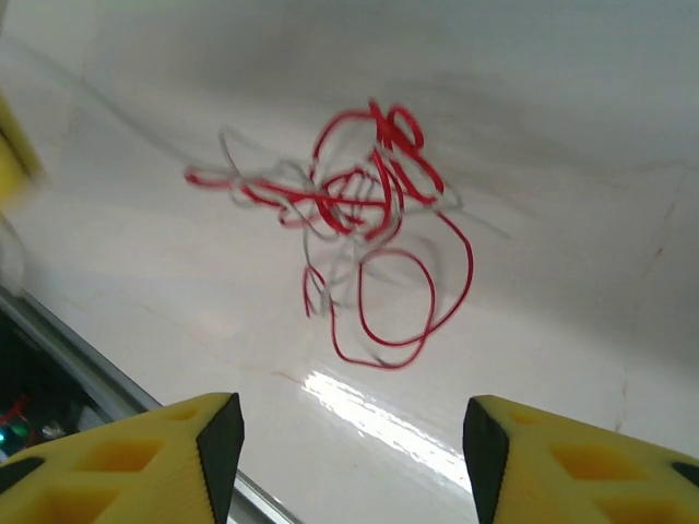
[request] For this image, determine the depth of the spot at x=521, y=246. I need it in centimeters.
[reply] approximately 19.2 centimeters
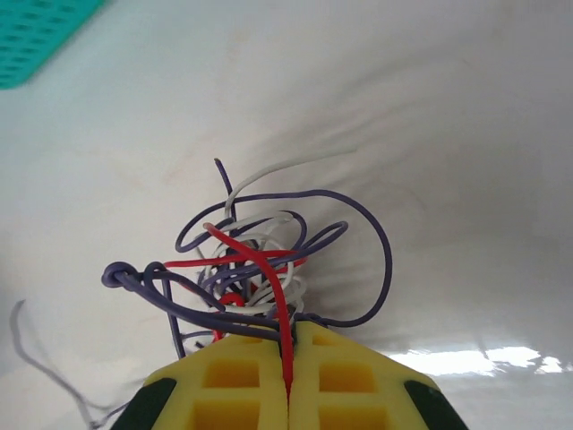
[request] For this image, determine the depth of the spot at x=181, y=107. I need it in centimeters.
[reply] approximately 17.6 centimeters
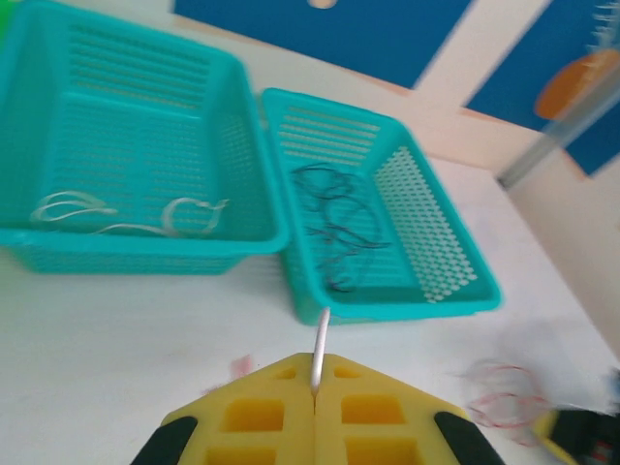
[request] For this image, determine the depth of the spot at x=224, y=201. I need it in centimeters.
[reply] approximately 48.1 centimeters
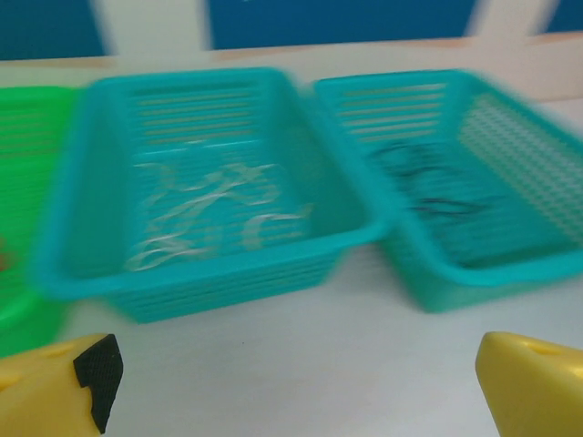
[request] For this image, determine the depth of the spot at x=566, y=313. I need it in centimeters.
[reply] approximately 34.6 centimeters
